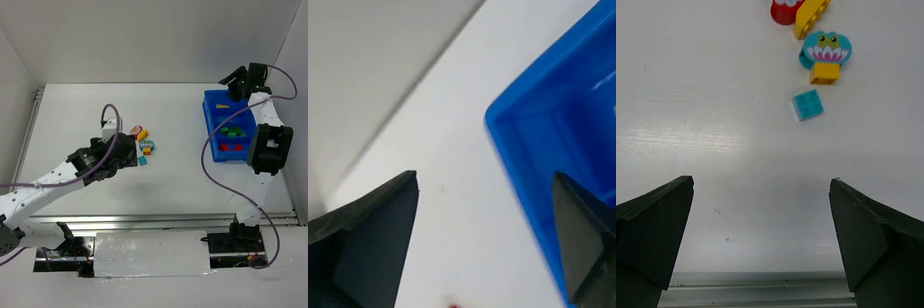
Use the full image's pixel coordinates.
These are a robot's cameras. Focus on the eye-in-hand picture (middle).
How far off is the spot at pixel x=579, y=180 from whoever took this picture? That's 0.273 metres.
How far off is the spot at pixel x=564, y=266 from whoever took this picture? That's 0.126 metres.
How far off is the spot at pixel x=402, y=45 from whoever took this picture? That's 0.388 metres.
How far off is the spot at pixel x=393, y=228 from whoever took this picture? That's 0.122 metres.
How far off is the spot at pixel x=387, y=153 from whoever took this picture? That's 0.592 metres.
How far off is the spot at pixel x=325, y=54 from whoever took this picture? That's 0.355 metres.
